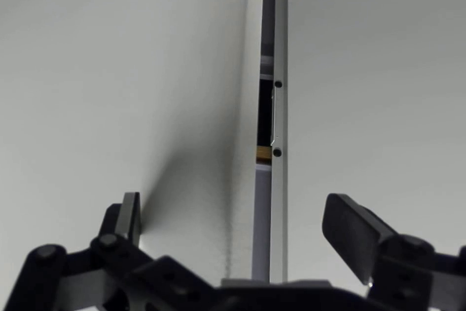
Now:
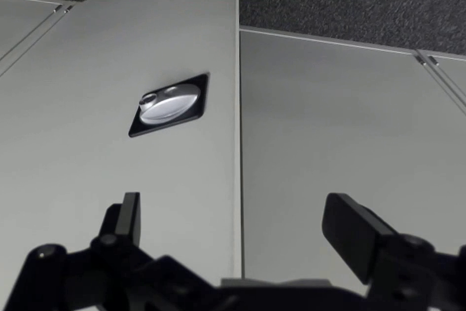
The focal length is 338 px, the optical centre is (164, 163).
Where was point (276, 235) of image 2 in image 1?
[318, 94]
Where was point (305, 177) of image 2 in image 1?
[352, 32]
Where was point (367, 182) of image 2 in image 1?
[416, 33]
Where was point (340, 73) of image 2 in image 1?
out of view
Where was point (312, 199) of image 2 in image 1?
[357, 55]
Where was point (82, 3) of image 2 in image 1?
out of view
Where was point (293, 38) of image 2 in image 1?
out of view
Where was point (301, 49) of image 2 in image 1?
out of view
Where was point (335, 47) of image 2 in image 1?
out of view
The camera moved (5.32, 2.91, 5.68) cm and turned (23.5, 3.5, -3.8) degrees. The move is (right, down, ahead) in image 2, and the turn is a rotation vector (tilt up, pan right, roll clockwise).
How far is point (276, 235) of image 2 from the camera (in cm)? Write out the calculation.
Match in image 1: (318, 94)
Lens distortion: small
Without the rotation = (318, 94) rotated by (-23.5, -3.5, 3.8) degrees = (294, 244)
Shift in x = 294 - 276 = 18 px
Pixels from centre = 294 - 164 = 130 px
Depth = (focal length · move right - pixels from centre · move ahead) / shift = (338 · 5.32 - 130 · 5.68) / 18 = (1798.16 - 738.4) / 18 = 1059.76 / 18 = 58.9 cm
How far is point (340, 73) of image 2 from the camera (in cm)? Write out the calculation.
Match in image 1: out of view, so can't triangulate
Estimated depth ≈ 106.9 cm
